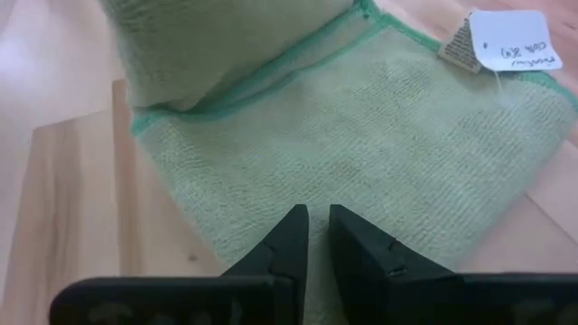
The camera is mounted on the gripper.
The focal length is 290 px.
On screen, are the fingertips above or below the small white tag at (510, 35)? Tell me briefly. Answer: The fingertips appear below the small white tag at (510, 35) in the photo.
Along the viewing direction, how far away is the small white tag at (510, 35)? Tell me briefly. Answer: About 0.155 m from the camera.
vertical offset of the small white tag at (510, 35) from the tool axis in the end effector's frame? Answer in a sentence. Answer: Move the gripper 0.065 m up.
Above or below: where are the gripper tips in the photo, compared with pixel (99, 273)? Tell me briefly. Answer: The gripper tips appear above pixel (99, 273) in the photo.
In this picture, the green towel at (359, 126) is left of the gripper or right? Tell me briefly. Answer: Confirmed: right.
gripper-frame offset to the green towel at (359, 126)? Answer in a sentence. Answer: It's 0.023 m right, 0.022 m up and 0.045 m forward.
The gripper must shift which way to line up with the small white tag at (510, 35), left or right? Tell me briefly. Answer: Right!
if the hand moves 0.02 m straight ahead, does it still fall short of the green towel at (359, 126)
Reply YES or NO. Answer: YES
